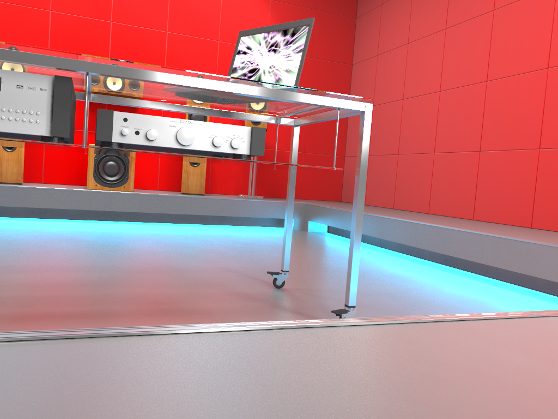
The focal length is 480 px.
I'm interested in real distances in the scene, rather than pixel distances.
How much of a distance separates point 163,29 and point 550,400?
470 cm

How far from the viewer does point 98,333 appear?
1.71 ft

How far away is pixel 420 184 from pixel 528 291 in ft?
6.29

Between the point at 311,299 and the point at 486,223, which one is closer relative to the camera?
the point at 311,299

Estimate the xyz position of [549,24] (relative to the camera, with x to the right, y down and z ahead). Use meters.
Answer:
(1.68, -1.15, 3.01)

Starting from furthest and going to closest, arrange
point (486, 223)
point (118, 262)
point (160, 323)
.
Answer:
point (486, 223)
point (118, 262)
point (160, 323)

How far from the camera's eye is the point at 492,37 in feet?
11.3

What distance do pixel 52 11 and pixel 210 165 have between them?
1.92m

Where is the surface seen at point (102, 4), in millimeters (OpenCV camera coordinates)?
(-1587, -1836, 4336)

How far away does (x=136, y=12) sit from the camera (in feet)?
14.6

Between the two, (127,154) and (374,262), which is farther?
(374,262)

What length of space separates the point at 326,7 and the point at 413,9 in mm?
1126

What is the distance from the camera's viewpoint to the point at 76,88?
1605mm

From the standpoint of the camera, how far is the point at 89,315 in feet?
4.61

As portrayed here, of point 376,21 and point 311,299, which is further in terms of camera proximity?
point 376,21

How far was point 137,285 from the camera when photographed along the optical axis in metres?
1.81

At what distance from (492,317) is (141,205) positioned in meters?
3.43

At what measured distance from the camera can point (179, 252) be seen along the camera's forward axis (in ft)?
8.65

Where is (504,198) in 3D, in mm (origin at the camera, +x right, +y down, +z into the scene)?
(1524, -76, 3268)

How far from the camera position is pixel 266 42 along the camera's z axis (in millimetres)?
1702

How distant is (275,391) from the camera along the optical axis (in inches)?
16.4

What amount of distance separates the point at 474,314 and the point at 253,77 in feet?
3.98

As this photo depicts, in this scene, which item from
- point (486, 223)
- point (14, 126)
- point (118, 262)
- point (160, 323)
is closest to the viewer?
point (14, 126)
